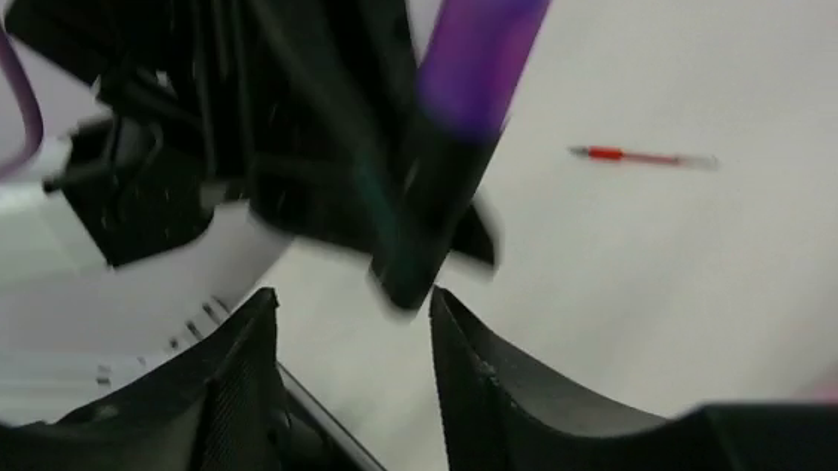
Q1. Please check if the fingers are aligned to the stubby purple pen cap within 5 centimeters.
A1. no

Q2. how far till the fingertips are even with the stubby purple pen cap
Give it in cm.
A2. 2.9 centimeters.

